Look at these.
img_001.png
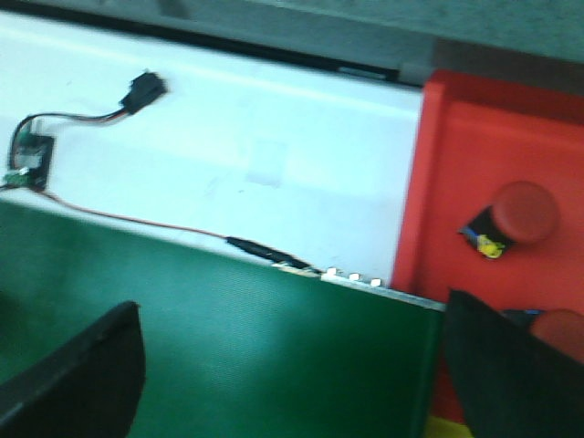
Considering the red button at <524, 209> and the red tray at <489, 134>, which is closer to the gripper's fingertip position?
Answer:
the red button
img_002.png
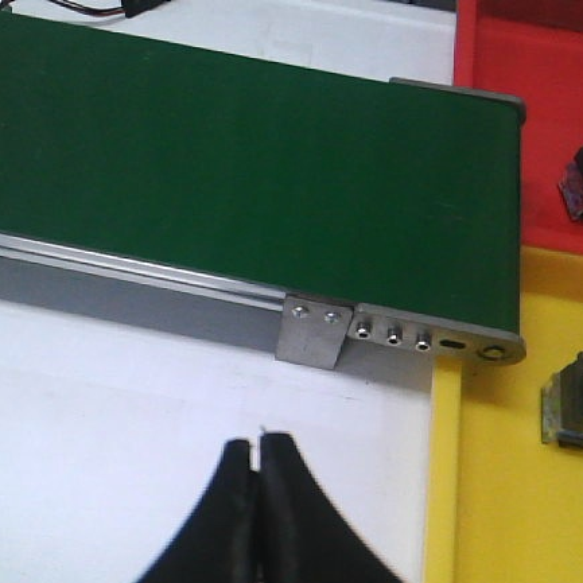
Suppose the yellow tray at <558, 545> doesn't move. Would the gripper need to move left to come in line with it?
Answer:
no
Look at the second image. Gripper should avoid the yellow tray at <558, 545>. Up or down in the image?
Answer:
up
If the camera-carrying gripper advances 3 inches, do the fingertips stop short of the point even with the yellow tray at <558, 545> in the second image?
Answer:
yes
